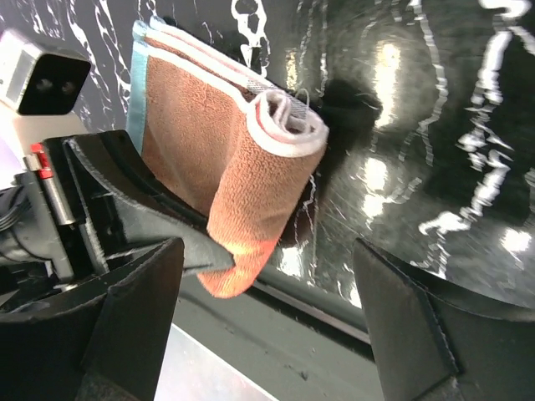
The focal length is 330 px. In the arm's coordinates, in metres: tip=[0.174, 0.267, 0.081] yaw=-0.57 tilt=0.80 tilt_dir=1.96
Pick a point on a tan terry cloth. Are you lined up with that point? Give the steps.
Tan terry cloth: at (206, 137)
Spot straight below the gripper: (341, 198)
Gap right in the picture: about -0.093 m
Gap up in the picture: about 0.027 m
Picture right, in the arm's axes = (cos(yaw), sin(yaw)) = (cos(-0.57), sin(-0.57)) = (0.842, -0.540)
Picture up, in the arm's axes = (-sin(yaw), cos(yaw)) = (0.540, 0.842)
Move = gap right * picture right + gap up * picture up = -0.093 * (0.842, -0.540) + 0.027 * (0.540, 0.842) = (-0.064, 0.073) m
New position = tip + move = (0.174, 0.267) + (-0.064, 0.073) = (0.110, 0.340) m
Length of the move = sqrt((-0.064)^2 + 0.073^2) = 0.097 m
Lined up (within 0.02 m)? 0.097 >= 0.02, so no
